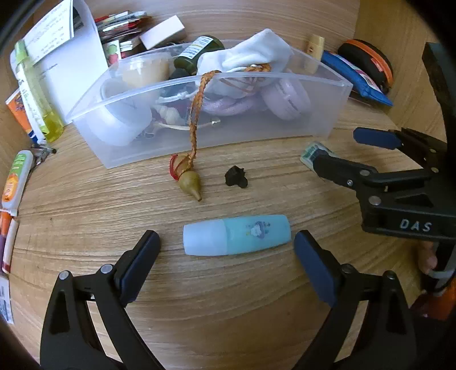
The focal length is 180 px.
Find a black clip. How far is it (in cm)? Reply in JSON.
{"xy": [235, 178], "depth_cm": 13.9}
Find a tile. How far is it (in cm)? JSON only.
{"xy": [309, 151], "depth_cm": 15.4}
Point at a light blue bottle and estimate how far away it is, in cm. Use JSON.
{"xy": [236, 235], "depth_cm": 10.5}
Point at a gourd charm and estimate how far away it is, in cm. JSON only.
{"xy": [189, 182], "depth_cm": 12.8}
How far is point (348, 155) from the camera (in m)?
0.170
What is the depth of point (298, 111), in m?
0.145
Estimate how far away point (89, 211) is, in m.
0.123
